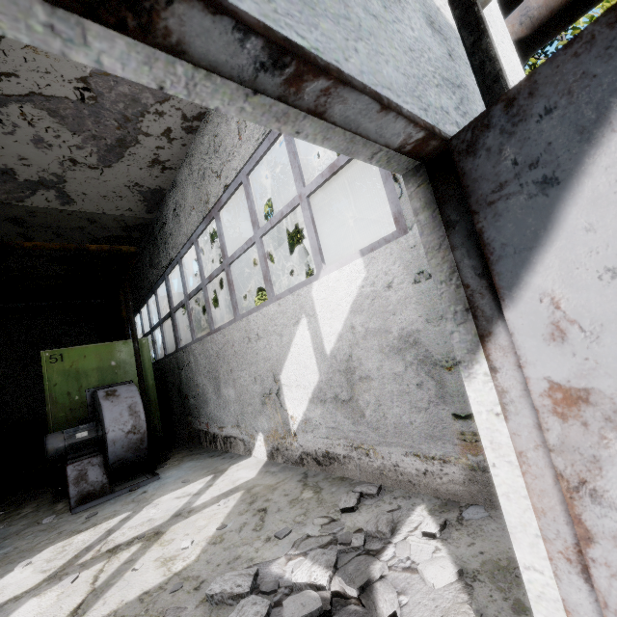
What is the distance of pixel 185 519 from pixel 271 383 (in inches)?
84.6

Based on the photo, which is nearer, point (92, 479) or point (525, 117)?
point (525, 117)

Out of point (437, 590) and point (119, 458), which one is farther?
point (119, 458)

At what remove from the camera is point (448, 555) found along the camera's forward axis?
7.44 feet

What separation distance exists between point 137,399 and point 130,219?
6.04m

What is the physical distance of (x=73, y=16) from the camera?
449mm

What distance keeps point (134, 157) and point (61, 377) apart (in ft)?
16.7

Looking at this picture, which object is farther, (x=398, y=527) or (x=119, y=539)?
(x=119, y=539)

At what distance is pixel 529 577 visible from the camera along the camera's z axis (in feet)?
2.98

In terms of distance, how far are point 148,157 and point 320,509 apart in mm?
7840

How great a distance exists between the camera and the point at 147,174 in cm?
768

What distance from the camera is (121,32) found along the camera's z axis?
1.50 feet

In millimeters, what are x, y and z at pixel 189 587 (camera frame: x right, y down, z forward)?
(-1000, 2345, 2592)

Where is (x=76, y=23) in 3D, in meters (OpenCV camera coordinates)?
(-0.34, -0.42, 0.46)

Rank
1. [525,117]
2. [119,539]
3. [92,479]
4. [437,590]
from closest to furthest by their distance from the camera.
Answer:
[525,117] < [437,590] < [119,539] < [92,479]

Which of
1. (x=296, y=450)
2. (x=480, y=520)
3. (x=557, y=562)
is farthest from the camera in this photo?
(x=296, y=450)

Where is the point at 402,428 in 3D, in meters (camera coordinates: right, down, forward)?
(1.01, 1.30, 3.33)

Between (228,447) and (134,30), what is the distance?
24.4ft

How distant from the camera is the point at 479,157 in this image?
844 millimetres

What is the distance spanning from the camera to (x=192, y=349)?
317 inches

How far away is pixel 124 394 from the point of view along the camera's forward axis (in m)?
6.05

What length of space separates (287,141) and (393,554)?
4905 mm

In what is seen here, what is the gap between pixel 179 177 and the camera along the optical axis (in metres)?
7.75
